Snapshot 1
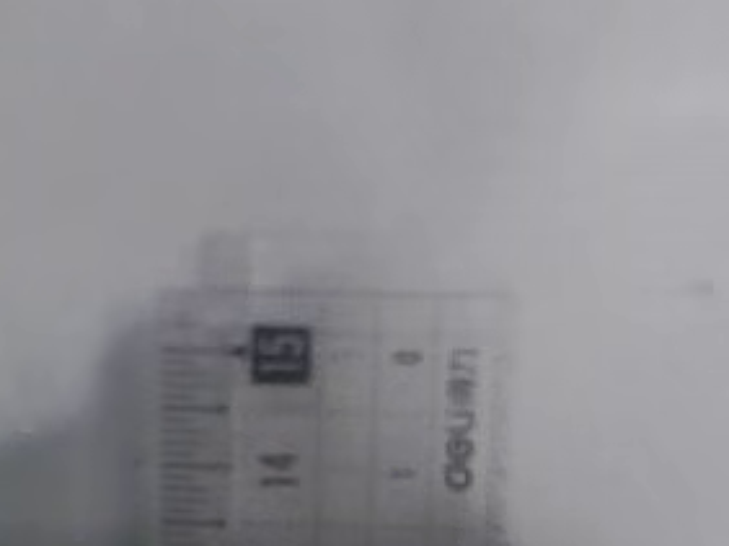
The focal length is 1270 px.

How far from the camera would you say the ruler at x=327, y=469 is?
about 105 millimetres
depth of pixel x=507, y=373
about 115 millimetres
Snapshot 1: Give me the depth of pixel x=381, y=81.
about 111 millimetres
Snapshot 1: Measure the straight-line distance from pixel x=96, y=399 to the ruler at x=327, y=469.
about 23 millimetres
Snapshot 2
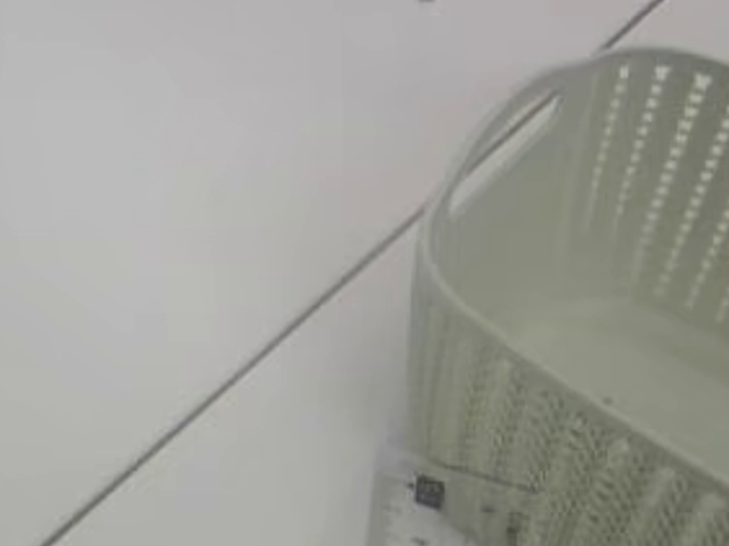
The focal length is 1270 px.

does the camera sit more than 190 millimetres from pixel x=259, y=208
yes
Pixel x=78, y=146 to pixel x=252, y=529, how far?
about 173 millimetres
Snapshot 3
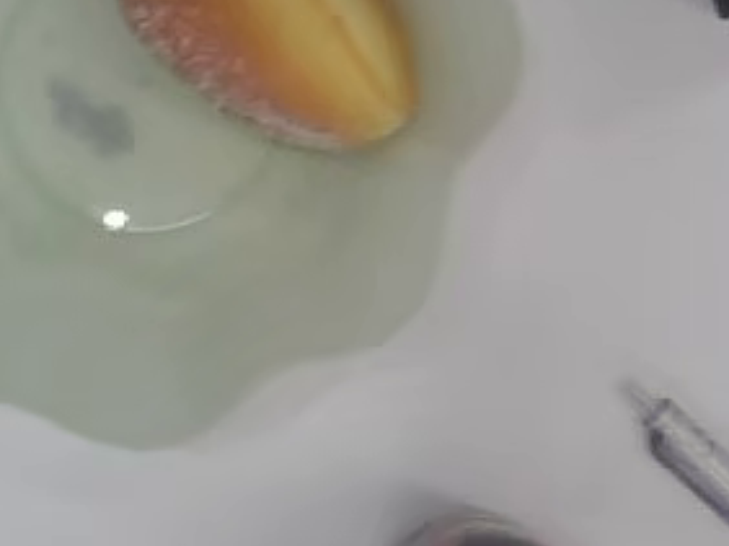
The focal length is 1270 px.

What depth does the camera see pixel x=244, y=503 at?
about 384 millimetres
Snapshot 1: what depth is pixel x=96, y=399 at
about 114 millimetres
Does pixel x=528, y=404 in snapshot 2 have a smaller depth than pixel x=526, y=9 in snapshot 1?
no
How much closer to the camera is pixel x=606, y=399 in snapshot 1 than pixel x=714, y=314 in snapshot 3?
273 millimetres
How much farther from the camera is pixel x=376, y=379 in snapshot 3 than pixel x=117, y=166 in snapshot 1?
277 millimetres
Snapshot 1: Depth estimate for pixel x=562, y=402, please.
about 116 millimetres
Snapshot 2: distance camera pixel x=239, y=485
about 362 millimetres
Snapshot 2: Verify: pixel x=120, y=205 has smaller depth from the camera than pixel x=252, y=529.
no
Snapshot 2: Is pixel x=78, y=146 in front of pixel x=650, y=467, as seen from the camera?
no
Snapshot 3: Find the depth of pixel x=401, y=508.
about 384 millimetres
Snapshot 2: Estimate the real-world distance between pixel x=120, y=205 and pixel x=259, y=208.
about 49 millimetres
